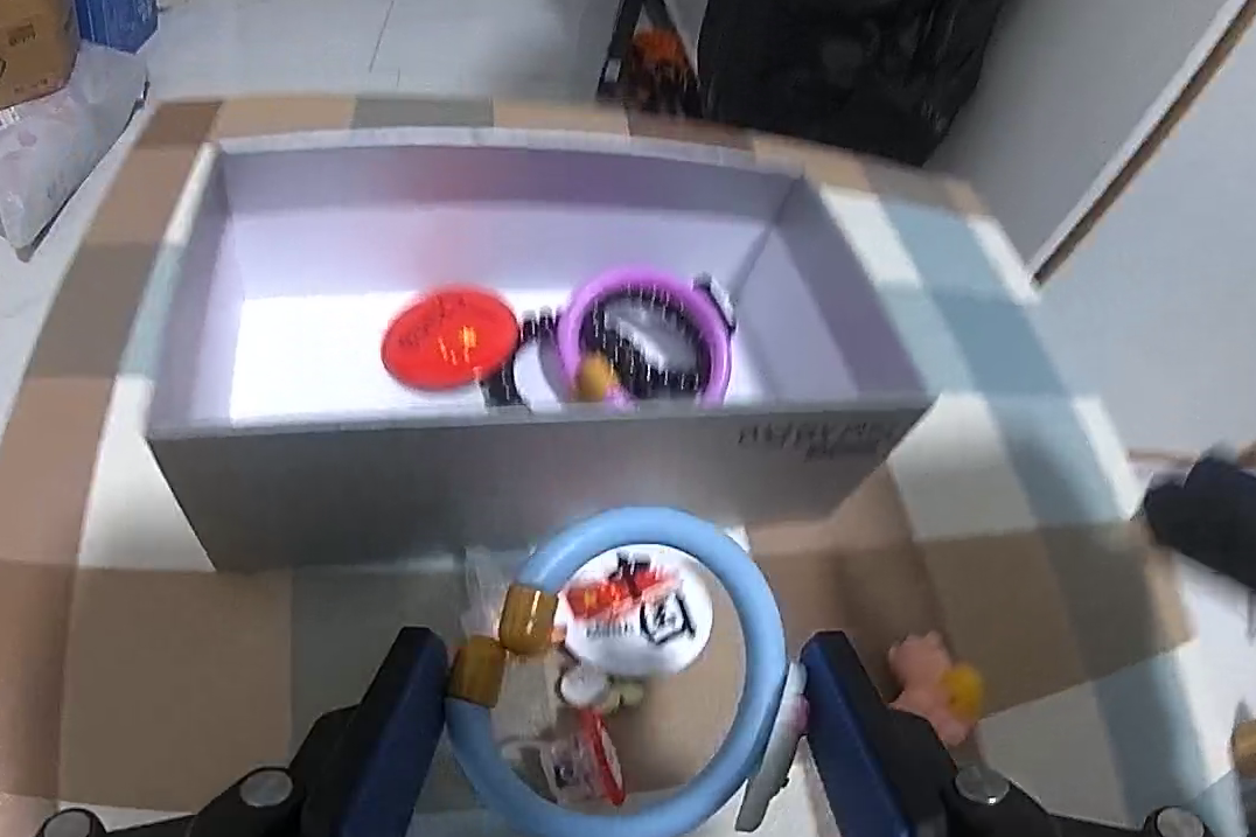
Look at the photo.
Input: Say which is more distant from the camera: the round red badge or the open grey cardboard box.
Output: the round red badge
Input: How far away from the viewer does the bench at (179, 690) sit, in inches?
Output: 6in
